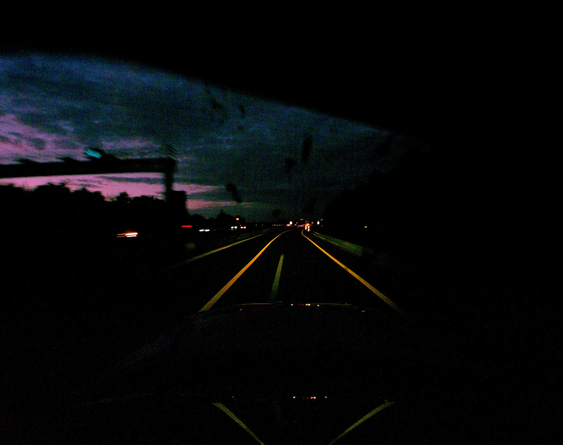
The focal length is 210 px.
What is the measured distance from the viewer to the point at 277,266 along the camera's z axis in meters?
7.61

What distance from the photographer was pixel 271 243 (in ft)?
53.0

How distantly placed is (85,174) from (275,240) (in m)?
16.6

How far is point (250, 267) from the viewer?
7419 millimetres

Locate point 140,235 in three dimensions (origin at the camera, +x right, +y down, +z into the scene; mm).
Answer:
(-22222, 2108, 32207)

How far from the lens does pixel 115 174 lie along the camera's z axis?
58.0ft

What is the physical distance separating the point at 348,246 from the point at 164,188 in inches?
577

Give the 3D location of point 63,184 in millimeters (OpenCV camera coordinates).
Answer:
(-50951, -8351, 48256)

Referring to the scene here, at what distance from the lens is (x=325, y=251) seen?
11571mm

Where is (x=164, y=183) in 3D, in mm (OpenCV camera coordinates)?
(-9650, -2956, 16788)

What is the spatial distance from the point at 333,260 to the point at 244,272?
3804mm

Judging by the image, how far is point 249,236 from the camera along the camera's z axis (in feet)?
81.1

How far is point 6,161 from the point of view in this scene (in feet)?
59.5

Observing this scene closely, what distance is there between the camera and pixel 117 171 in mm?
17040

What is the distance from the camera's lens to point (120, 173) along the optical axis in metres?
17.7

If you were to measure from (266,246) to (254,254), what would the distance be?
13.0ft

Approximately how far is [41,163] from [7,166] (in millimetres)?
2019
